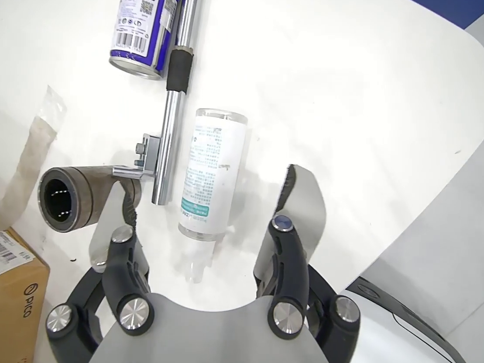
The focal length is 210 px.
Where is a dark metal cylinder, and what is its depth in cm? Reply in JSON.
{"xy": [72, 194], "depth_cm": 15.4}
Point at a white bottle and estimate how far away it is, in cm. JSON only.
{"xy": [219, 131], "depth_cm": 14.7}
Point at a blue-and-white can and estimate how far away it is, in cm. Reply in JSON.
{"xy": [145, 21], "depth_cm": 15.3}
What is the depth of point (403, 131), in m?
0.130
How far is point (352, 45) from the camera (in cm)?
13.7
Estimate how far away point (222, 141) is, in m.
0.148
